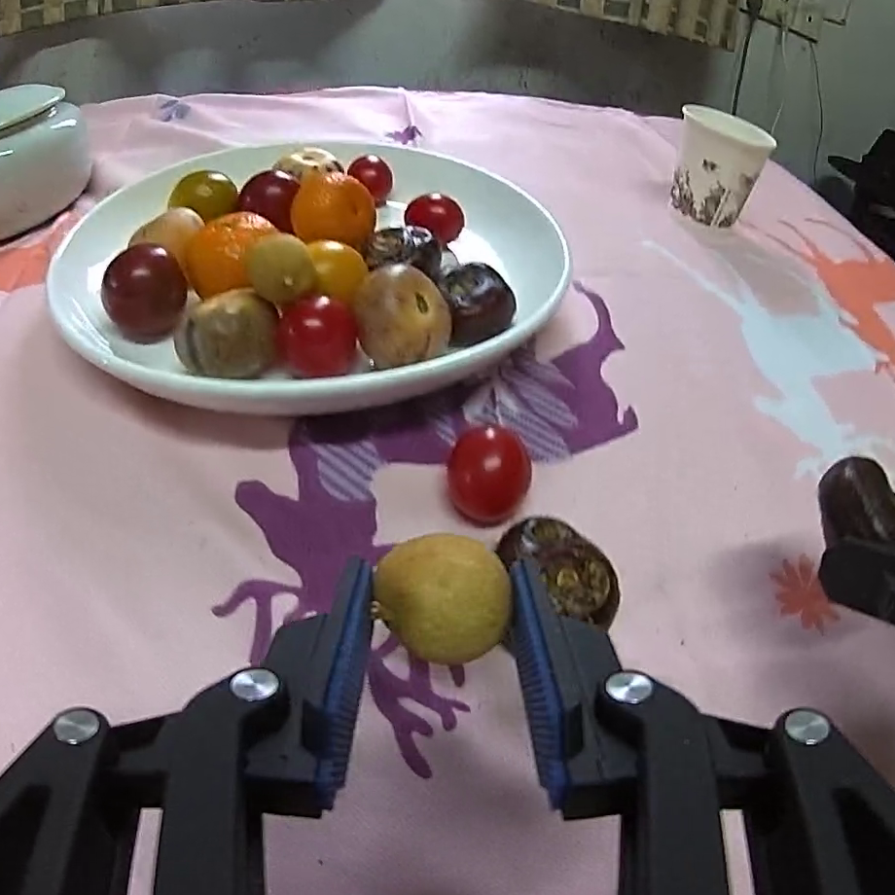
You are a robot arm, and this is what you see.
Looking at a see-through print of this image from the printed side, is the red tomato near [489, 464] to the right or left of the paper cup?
left
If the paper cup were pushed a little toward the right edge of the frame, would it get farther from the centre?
yes
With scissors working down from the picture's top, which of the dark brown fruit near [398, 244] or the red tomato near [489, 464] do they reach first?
the dark brown fruit
